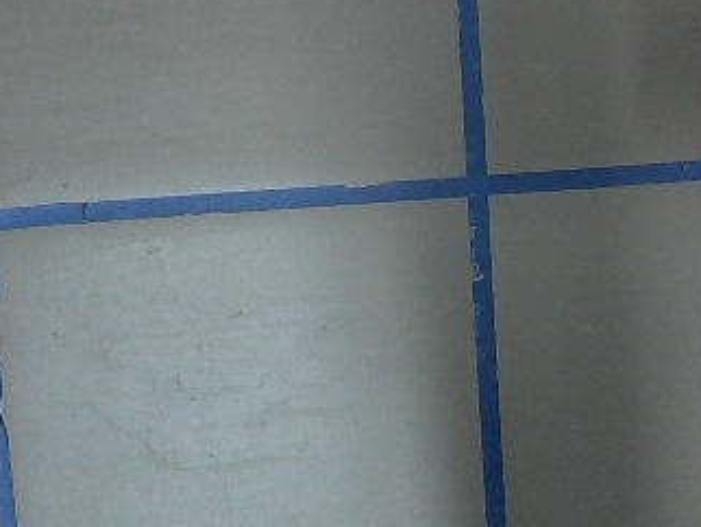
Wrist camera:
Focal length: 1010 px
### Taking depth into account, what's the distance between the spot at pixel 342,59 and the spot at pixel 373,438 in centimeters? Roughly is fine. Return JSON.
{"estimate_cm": 19}

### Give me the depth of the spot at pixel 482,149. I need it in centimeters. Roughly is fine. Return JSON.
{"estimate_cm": 48}

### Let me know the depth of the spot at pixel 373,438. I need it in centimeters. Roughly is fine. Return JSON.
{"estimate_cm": 50}

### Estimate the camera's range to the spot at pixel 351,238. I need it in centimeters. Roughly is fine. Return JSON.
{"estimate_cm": 49}

